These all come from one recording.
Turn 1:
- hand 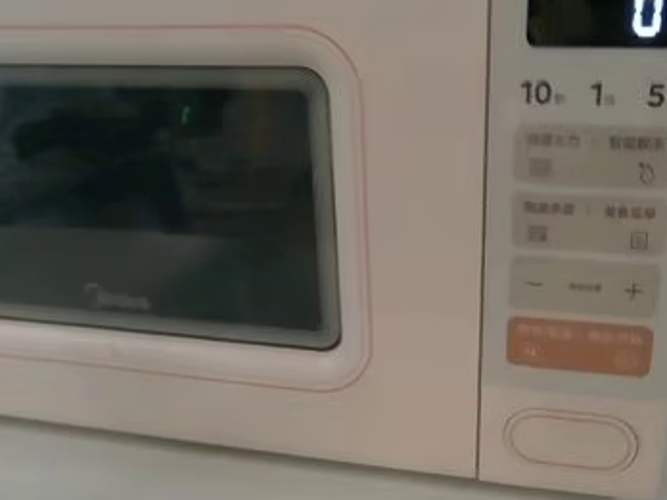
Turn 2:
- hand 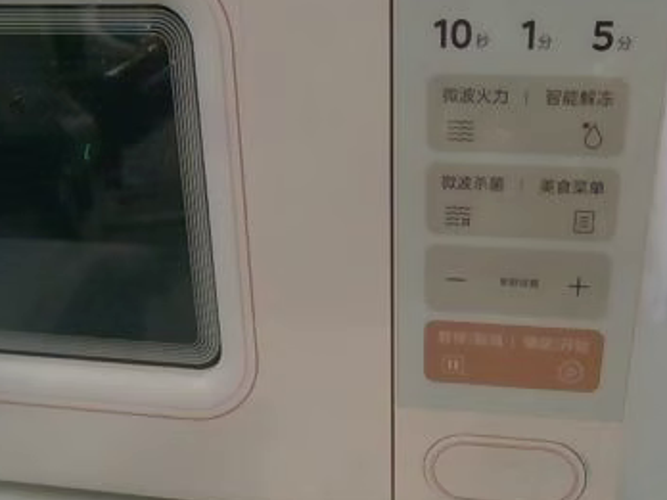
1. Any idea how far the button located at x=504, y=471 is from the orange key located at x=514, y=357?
Approx. 46 mm.
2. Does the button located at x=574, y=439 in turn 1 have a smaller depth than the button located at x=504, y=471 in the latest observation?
No.
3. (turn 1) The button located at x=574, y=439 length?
Approx. 57 mm.
